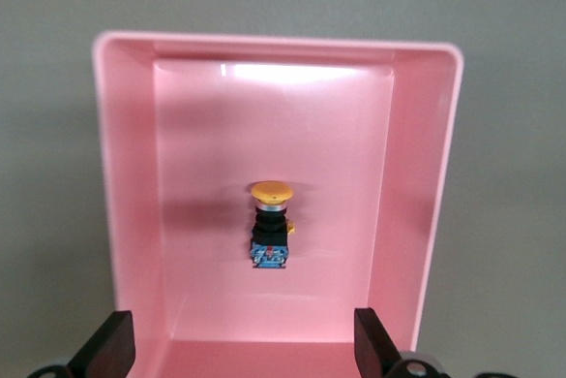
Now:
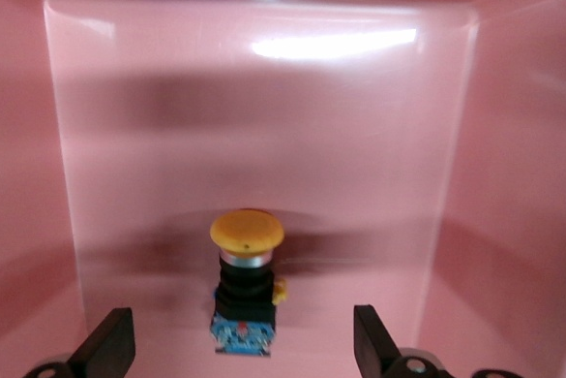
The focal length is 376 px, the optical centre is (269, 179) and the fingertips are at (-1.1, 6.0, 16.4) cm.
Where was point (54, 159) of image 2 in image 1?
[154, 151]
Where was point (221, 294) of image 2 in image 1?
[256, 229]
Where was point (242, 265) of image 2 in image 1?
[270, 210]
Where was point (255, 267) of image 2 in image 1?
[278, 211]
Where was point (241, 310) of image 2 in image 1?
[269, 238]
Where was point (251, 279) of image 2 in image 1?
[275, 219]
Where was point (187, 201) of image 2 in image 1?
[233, 176]
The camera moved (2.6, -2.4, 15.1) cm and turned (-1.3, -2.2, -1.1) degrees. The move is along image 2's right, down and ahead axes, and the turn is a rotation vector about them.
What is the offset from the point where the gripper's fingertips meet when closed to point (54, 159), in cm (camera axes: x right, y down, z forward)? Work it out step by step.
Same point in image 1: (154, 151)
Lens distortion: small
With the camera's turn undone = (154, 151) rotated by (1.3, 2.2, 1.1) degrees = (170, 141)
Disparity in x = 170 - 54 = 116 px
Pixels from centre = 170 - 269 = -99 px
Depth = (focal length * move right - pixels from centre * move ahead) / disparity = (376 * 2.6 - (-99) * 15.1) / 116 = (977.6 - (-1494.9)) / 116 = 2472.5 / 116 = 21.3 cm
Right of the camera = (x - centre x) * depth / focal length = (54 - 269) * 21.3 / 376 = -12.2 cm
Down from the camera = (y - centre y) * depth / focal length = (159 - 179) * 21.3 / 376 = -1.1 cm
Offset = (right, down, depth) - fingertips = (-12.2, -1.1, 21.3) - (-1.1, 6.0, 16.4) = (-11.1, -7.1, 4.9) cm
Would the fingertips close on that exact spot? no
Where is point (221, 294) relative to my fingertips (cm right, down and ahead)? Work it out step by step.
Same point in image 1: (256, 229)
Lens distortion: small
With the camera's turn undone = (256, 229) rotated by (1.3, 2.2, 1.1) degrees = (270, 220)
Disparity in y = 220 - 294 = -74 px
Pixels from centre = 220 - 179 = 41 px
Depth = (focal length * move down - pixels from centre * move ahead) / disparity = (376 * (-2.4) - 41 * 15.1) / (-74) = (-902.4 - 619.1) / (-74) = -1521.5 / (-74) = 20.6 cm
Right of the camera = (x - centre x) * depth / focal length = (221 - 269) * 20.6 / 376 = -2.6 cm
Down from the camera = (y - centre y) * depth / focal length = (294 - 179) * 20.6 / 376 = 6.3 cm
Offset = (right, down, depth) - fingertips = (-2.6, 6.3, 20.6) - (-1.1, 6.0, 16.4) = (-1.5, 0.3, 4.2) cm
Would the fingertips close on that exact spot? no
